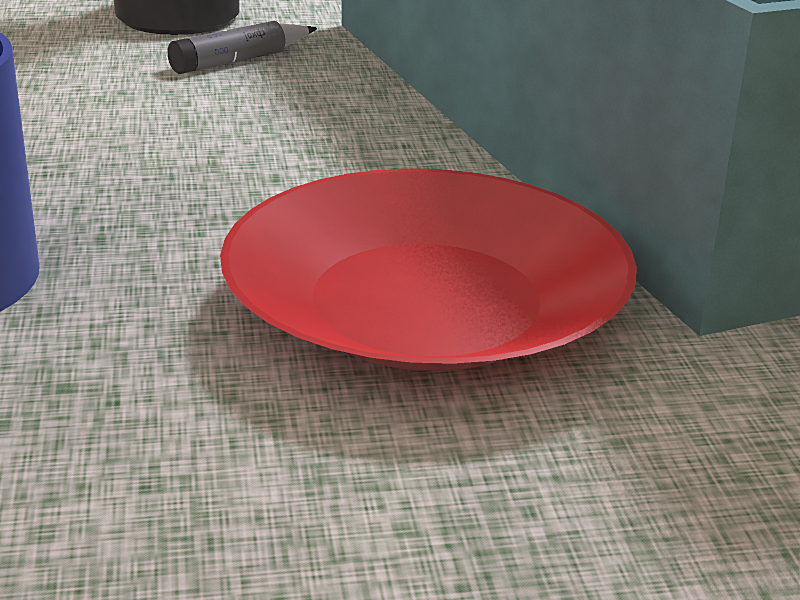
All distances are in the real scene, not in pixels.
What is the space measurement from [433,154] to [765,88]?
0.21m

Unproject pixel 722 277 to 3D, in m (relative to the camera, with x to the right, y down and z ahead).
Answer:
(0.115, -0.008, 0.461)

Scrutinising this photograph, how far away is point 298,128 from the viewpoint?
2.072ft

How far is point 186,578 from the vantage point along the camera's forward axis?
35.1 cm

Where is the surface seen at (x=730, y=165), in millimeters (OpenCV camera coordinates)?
(112, -45, 437)

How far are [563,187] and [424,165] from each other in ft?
0.25

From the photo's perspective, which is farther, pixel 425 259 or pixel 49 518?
pixel 425 259

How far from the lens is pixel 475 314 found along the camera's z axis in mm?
471

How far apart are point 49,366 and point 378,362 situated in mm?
112

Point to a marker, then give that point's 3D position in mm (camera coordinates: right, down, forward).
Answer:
(233,45), at (-90, -138, 699)

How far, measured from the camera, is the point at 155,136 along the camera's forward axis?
618mm

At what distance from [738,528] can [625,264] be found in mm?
124

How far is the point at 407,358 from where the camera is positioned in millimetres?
410

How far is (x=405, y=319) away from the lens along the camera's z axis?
46.7 cm

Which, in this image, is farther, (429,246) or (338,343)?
(429,246)

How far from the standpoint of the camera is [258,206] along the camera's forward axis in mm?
503

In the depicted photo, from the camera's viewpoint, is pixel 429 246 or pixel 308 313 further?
pixel 429 246

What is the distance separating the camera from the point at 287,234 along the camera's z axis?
0.50m
